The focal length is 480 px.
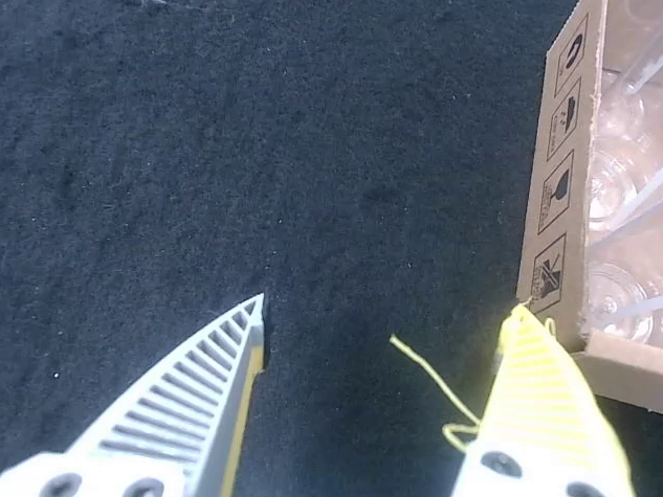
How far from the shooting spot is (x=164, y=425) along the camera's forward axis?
3.42 inches

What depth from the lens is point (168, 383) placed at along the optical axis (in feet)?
0.318

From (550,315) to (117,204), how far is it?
155 mm

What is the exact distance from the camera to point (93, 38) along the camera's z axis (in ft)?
0.682

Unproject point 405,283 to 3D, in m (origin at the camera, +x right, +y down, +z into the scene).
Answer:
(0.027, 0.013, 0.176)

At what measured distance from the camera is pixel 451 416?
16.0 cm

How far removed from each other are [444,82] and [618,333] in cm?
12.3

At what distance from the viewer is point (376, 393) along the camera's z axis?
16.2 centimetres

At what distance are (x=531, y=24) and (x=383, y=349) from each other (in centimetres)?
17.2

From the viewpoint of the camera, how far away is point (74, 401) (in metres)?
0.154

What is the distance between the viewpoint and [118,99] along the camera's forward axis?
7.76 inches

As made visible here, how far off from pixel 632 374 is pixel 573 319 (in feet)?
0.060

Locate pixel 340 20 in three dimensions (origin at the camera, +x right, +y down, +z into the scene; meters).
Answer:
(0.004, -0.106, 0.222)

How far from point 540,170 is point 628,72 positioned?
2.84 inches

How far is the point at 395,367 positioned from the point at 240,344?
0.071 meters

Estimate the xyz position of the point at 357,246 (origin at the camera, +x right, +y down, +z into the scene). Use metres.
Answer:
(0.010, -0.001, 0.181)

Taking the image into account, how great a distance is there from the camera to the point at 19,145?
186 mm

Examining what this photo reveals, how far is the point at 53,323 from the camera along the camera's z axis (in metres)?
0.162

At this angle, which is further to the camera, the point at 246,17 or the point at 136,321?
the point at 246,17

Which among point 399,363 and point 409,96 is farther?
point 409,96

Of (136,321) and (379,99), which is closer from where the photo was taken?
(136,321)
